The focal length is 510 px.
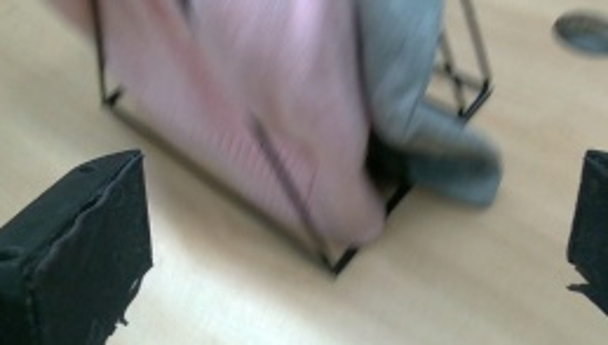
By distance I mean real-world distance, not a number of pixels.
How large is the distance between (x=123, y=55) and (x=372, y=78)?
0.406 feet

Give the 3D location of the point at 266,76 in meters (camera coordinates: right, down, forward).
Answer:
(-0.013, -0.034, 0.176)

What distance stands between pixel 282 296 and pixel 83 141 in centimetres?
16.1

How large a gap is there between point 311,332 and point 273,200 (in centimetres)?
6.4

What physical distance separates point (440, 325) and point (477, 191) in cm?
7.4

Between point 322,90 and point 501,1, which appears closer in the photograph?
point 322,90

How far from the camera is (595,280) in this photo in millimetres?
87

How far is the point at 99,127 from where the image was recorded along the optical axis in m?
0.318

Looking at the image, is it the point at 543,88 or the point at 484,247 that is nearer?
the point at 484,247

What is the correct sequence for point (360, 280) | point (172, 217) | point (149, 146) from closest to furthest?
point (360, 280)
point (172, 217)
point (149, 146)

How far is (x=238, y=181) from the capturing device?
264 mm

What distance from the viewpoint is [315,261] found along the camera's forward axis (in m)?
0.256

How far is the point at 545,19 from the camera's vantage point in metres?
0.356

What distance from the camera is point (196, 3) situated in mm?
166

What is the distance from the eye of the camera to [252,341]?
0.235m

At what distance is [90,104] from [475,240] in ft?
0.819

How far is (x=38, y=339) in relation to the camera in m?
0.063

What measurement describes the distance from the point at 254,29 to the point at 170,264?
14.2 cm

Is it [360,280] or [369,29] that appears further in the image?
[360,280]

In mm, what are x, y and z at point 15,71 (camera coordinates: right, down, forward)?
(-201, -71, 356)

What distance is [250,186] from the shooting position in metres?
0.258

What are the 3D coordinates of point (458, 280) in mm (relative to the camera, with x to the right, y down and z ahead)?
(74, 51, 245)

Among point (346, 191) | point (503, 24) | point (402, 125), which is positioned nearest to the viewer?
point (402, 125)
